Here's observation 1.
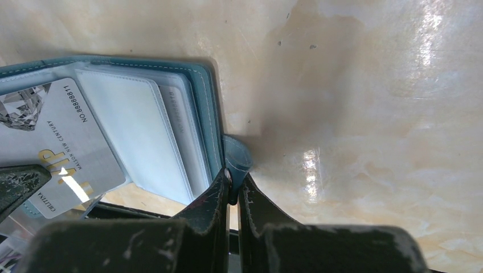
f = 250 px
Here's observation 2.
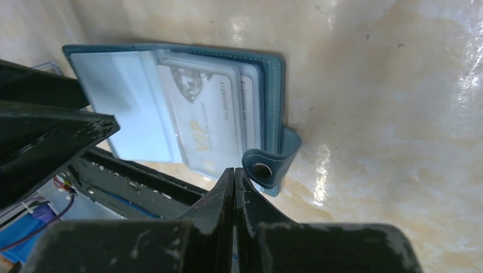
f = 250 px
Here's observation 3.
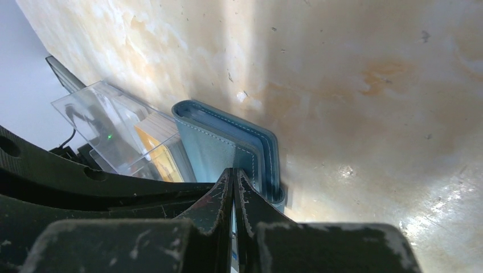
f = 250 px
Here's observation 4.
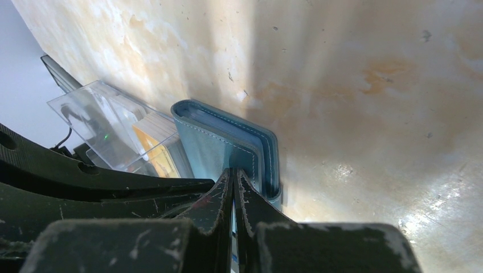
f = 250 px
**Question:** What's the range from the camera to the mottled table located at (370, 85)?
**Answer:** ~8 centimetres.

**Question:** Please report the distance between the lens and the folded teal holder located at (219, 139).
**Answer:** ~14 centimetres.

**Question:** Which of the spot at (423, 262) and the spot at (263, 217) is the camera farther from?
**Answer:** The spot at (423, 262).

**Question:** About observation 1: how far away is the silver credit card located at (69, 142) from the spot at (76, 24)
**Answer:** ~7 centimetres.

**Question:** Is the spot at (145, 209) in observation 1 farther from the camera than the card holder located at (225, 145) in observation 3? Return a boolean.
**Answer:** True

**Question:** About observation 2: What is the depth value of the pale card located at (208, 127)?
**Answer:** ~16 centimetres.

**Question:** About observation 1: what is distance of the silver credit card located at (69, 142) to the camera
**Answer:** ~15 centimetres.

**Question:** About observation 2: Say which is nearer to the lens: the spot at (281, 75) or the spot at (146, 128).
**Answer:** The spot at (281, 75).

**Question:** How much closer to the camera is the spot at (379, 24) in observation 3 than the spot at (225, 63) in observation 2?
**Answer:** 6 centimetres.

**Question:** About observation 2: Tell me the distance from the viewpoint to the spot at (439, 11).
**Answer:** ~8 centimetres.

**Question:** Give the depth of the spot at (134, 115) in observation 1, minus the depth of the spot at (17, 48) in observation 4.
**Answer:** -37 centimetres.

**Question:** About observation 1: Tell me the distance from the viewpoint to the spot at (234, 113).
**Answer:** ~13 centimetres.

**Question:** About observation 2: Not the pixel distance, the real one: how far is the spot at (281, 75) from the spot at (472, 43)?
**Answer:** ~7 centimetres.

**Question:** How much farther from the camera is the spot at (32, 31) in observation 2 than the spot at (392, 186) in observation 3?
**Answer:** 13 centimetres.

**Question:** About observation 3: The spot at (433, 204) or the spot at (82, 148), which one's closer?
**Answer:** The spot at (433, 204).

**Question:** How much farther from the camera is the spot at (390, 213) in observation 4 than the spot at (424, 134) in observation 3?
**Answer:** 3 centimetres.

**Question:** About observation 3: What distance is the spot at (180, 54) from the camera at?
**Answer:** ~15 centimetres.

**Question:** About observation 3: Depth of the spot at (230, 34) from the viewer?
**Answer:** ~11 centimetres.

